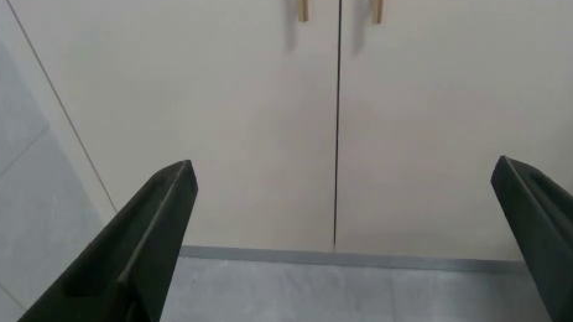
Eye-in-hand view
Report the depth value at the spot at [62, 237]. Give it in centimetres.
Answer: About 64.8 centimetres.
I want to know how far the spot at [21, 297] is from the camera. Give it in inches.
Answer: Maybe 22.5 inches.
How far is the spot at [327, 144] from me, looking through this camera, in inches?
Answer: The depth is 23.2 inches.
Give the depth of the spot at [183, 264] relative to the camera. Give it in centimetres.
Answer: Maybe 87.3 centimetres.
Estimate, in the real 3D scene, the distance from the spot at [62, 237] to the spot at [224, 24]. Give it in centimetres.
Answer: The distance is about 42.3 centimetres.
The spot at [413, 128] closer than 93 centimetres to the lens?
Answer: yes
